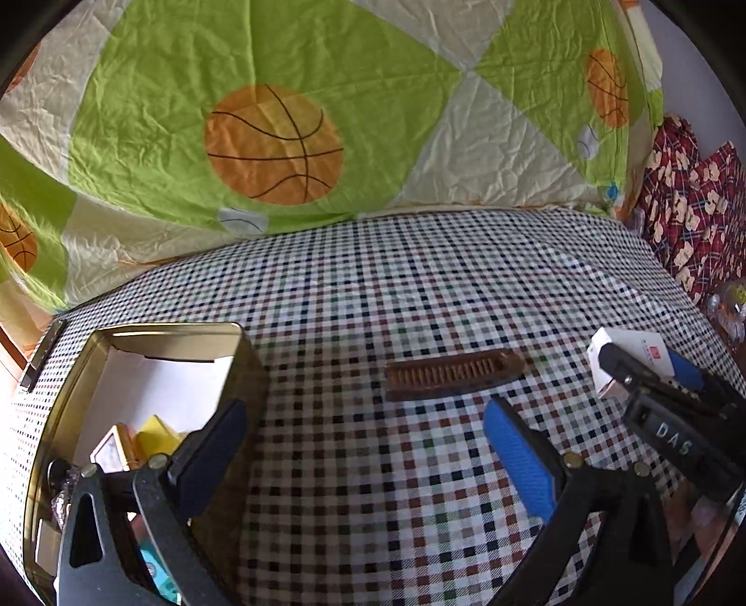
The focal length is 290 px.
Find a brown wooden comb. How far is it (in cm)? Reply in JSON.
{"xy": [462, 373], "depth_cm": 18.3}
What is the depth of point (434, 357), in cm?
19.3
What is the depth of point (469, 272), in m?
0.281
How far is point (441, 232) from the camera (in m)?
0.341
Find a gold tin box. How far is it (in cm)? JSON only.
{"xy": [216, 529], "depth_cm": 10.1}
